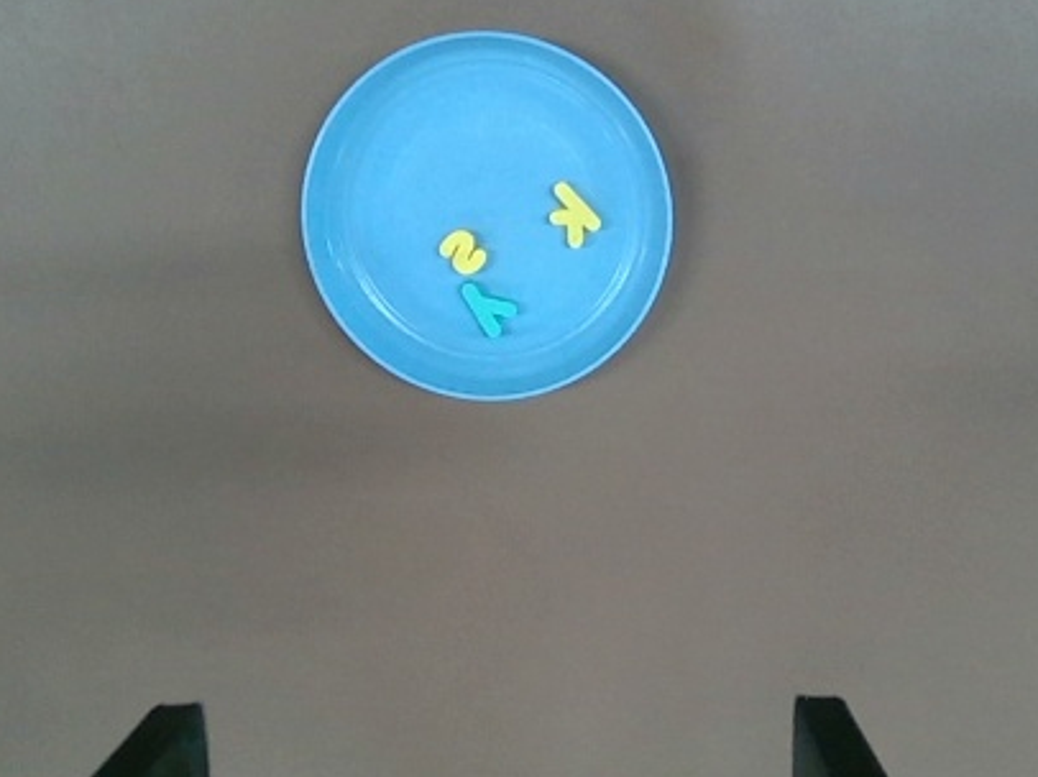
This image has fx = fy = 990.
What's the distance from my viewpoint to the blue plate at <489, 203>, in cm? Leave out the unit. 54.4
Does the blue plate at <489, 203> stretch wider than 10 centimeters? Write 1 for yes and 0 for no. 1
